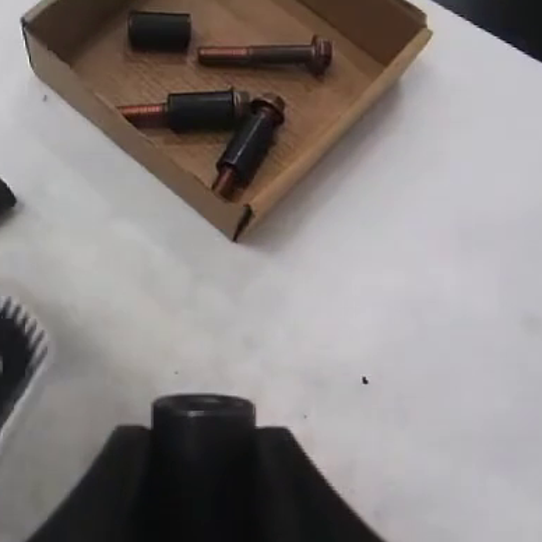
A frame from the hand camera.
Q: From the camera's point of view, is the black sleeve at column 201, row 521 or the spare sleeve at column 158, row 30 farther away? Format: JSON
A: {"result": "spare sleeve"}
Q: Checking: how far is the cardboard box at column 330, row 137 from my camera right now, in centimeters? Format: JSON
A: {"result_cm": 33.2}
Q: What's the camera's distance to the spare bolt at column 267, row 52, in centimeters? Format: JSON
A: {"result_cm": 38.3}
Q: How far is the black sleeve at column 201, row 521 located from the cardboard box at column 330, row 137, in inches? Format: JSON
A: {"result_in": 10.2}
